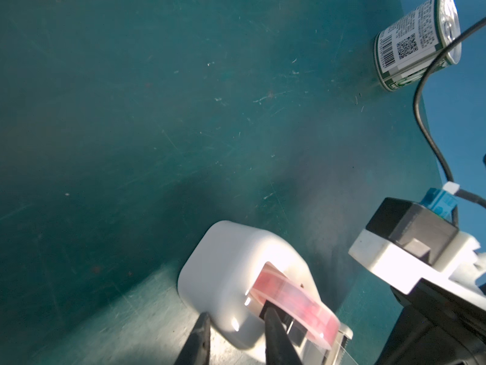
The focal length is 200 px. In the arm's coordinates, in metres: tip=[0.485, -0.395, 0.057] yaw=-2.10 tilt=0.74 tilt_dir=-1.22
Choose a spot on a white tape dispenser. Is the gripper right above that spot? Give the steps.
White tape dispenser: at (233, 258)
Where the gripper would land: (239, 302)
Offset right in the picture ≈ -0.001 m
Offset up in the picture ≈ 0.018 m
Picture right, in the arm's axes = (cos(yaw), sin(yaw)) = (cos(-2.10), sin(-2.10)) = (-0.505, -0.863)
Picture up, in the arm's axes = (-sin(yaw), cos(yaw)) = (0.863, -0.505)
Move = offset right * picture right + offset up * picture up = -0.001 * (-0.505, -0.863) + 0.018 * (0.863, -0.505) = (0.016, -0.008) m
Goal = tip + move = (0.485, -0.395) + (0.016, -0.008) = (0.501, -0.403) m
Distance to move = sqrt(0.016^2 + (-0.008)^2) = 0.018 m
Lined up (within 0.02 m)? 0.018 < 0.02, so yes
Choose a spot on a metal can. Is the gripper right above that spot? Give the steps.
Metal can: at (416, 44)
Where the gripper would land: (239, 302)
Offset right in the picture ≈ 0.218 m
Offset up in the picture ≈ 0.202 m
Picture right, in the arm's axes = (cos(yaw), sin(yaw)) = (cos(-2.10), sin(-2.10)) = (-0.505, -0.863)
Picture up, in the arm's axes = (-sin(yaw), cos(yaw)) = (0.863, -0.505)
Move = offset right * picture right + offset up * picture up = 0.218 * (-0.505, -0.863) + 0.202 * (0.863, -0.505) = (0.064, -0.290) m
Goal = tip + move = (0.485, -0.395) + (0.064, -0.290) = (0.549, -0.685) m
Distance to move = sqrt(0.064^2 + (-0.290)^2) = 0.297 m
Lined up (within 0.02 m)? 0.297 >= 0.02, so no
